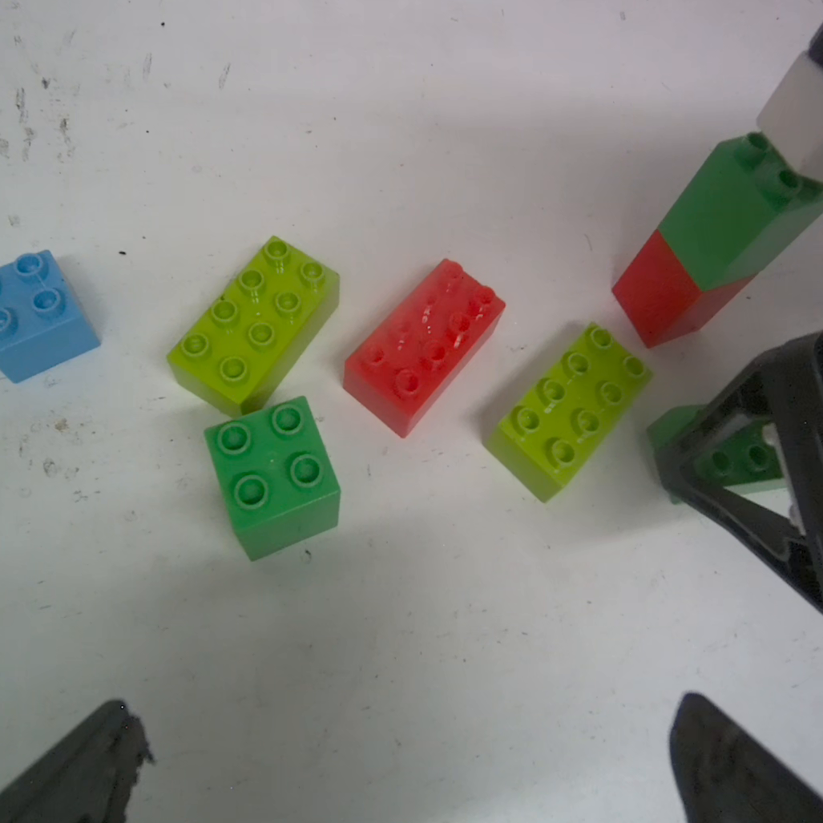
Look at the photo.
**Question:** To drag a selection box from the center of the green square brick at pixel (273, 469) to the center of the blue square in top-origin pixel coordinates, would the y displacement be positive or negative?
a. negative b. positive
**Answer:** a

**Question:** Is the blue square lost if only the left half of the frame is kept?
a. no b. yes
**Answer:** a

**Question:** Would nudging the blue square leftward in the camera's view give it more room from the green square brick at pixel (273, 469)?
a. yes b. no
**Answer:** a

